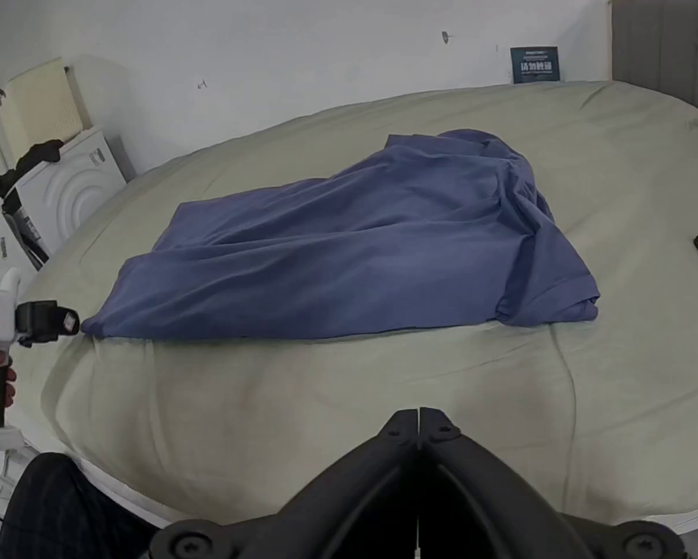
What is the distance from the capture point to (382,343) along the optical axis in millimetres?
260

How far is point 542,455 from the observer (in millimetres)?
156

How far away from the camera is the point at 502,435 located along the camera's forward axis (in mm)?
176

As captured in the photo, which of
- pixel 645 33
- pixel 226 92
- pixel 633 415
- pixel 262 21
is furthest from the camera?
pixel 226 92

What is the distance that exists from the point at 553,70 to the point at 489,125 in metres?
0.69

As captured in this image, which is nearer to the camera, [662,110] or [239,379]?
[239,379]

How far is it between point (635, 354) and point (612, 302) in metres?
0.05

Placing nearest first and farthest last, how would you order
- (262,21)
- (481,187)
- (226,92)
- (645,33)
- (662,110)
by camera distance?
(481,187) < (662,110) < (645,33) < (262,21) < (226,92)

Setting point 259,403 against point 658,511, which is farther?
point 259,403

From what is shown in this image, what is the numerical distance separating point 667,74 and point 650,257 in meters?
0.70

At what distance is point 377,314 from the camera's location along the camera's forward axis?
0.27 meters

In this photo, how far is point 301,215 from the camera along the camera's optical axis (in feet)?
1.43

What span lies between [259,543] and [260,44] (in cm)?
137.7

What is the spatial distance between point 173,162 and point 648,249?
1524 mm

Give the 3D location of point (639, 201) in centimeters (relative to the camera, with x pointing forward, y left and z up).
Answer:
(27.1, -33.1, 9.3)

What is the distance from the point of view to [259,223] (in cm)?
44.7

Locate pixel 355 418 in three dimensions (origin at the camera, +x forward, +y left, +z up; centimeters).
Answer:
(22.0, -0.2, -9.7)

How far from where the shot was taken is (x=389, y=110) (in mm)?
822

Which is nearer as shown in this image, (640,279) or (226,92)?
(640,279)

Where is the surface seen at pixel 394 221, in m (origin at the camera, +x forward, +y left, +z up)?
(0.364, -0.050, 0.065)

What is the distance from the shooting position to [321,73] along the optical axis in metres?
1.06

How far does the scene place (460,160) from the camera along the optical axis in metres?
0.40

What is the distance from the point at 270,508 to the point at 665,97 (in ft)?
3.21
